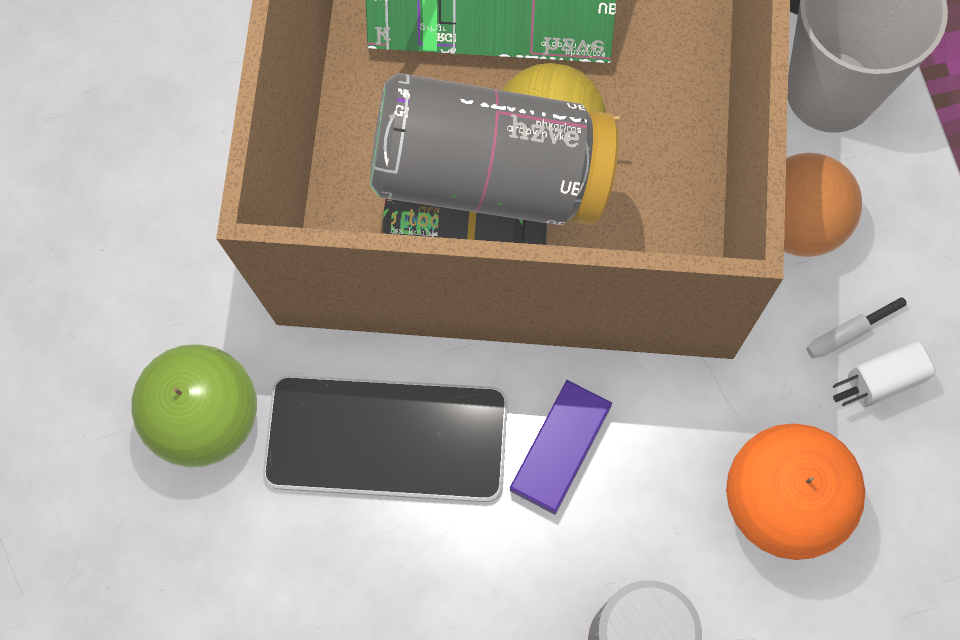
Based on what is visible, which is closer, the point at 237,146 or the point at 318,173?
the point at 237,146

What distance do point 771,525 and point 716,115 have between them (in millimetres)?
292

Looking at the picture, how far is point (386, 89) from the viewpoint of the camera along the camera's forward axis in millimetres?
714

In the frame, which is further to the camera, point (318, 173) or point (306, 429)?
point (318, 173)

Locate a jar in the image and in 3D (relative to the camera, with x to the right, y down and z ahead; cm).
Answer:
[492,151], at (0.7, -9.3, 70.8)

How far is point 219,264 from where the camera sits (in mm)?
859

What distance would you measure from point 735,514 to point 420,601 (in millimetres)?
201

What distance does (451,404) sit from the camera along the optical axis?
81.8 cm

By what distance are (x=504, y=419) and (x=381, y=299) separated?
11.7cm

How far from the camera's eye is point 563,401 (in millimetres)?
807

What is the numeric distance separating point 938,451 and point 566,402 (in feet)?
0.777

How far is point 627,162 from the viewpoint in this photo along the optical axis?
86.5 cm

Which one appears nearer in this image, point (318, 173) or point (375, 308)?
point (375, 308)

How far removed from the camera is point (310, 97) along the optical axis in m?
0.854

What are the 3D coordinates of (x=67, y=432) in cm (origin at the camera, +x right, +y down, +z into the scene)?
(-26.8, 7.3, 83.1)

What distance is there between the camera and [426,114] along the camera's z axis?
2.308 feet

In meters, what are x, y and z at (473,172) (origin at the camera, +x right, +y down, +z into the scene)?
(-0.004, -0.082, 0.711)

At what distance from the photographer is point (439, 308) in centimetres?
77.4

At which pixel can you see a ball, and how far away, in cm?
(819, 204), 78.6 cm
